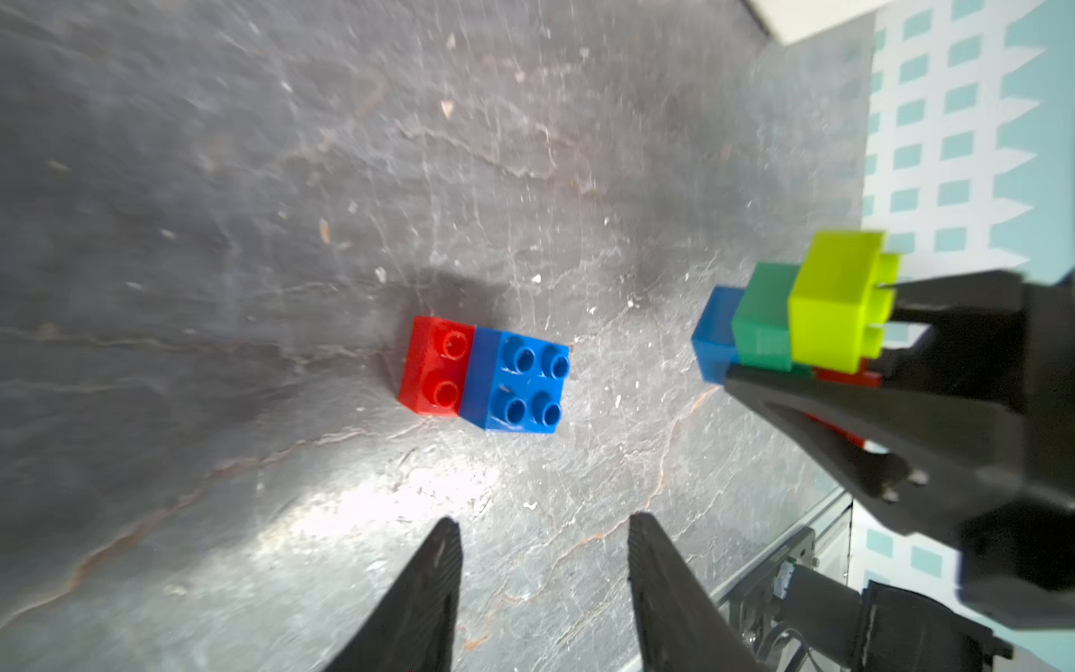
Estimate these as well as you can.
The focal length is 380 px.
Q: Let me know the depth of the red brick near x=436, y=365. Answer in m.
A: It's roughly 0.130 meters from the lens.
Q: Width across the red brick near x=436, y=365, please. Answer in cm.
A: About 2.3 centimeters across.
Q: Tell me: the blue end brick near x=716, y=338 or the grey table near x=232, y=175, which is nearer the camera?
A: The grey table is closer.
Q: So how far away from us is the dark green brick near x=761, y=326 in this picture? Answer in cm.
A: Around 14.0 centimeters.
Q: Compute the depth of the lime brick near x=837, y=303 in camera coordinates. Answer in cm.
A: Somewhere near 11.6 centimeters.
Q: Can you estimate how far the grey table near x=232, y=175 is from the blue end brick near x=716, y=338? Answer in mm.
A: Around 181 millimeters, point to point.
